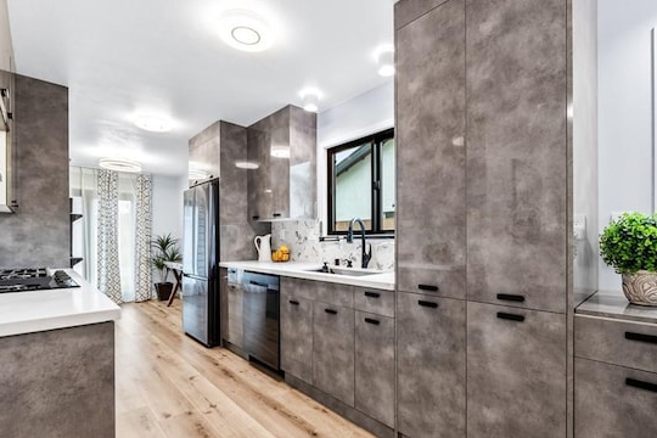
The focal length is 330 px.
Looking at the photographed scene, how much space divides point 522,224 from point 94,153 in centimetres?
614

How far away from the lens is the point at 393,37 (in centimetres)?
222

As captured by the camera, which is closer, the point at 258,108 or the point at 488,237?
the point at 488,237

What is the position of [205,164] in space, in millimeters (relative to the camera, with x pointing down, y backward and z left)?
(-672, -4296, 1537)

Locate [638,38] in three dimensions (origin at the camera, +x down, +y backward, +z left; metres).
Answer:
(-0.92, -1.66, -1.58)

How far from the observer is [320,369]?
95.1 inches

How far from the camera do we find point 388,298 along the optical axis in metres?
1.97

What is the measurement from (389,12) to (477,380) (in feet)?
7.06

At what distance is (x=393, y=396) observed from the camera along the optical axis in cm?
191

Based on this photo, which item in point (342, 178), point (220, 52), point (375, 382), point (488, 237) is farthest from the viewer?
point (342, 178)

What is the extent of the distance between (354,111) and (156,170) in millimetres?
5038

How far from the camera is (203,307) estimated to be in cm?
392

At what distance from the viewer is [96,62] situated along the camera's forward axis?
2.76 m

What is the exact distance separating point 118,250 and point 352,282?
19.8 ft

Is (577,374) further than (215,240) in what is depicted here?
No

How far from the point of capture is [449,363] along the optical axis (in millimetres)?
1637

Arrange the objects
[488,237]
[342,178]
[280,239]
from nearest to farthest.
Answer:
[488,237] → [342,178] → [280,239]

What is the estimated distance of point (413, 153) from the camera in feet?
6.27

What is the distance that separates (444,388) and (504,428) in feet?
1.01

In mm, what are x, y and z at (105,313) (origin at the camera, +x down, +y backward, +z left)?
(327, -1175, 765)

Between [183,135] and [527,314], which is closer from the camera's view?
[527,314]

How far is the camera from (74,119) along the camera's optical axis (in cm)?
406

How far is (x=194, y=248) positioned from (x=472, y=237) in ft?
11.4
